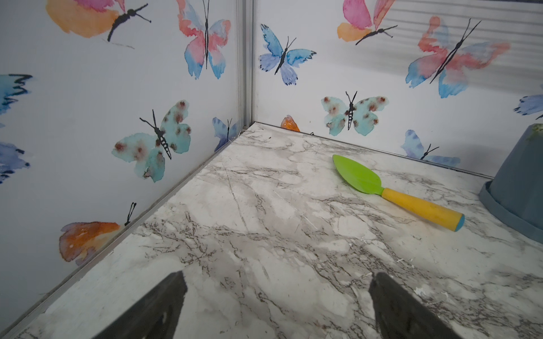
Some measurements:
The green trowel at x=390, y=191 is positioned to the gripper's right.
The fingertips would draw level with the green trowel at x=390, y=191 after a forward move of 20.4 centimeters.
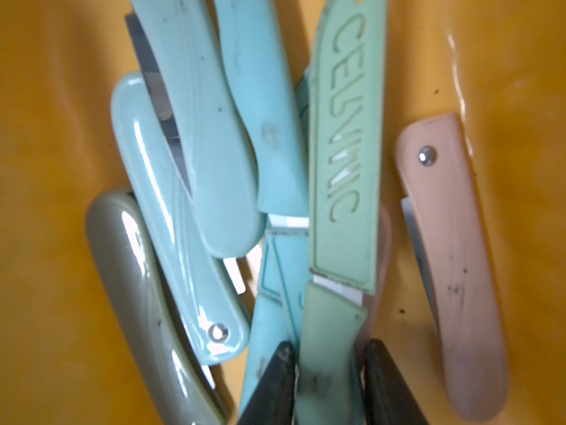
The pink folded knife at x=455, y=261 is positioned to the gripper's right.
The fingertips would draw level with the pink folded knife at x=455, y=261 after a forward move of 1.1 centimeters.
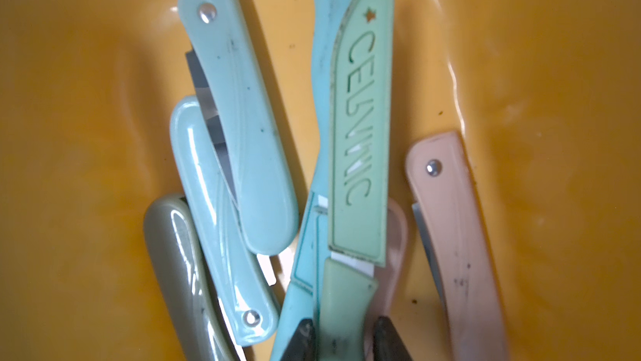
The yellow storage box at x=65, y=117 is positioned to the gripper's left.
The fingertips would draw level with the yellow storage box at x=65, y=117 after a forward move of 2.7 centimeters.
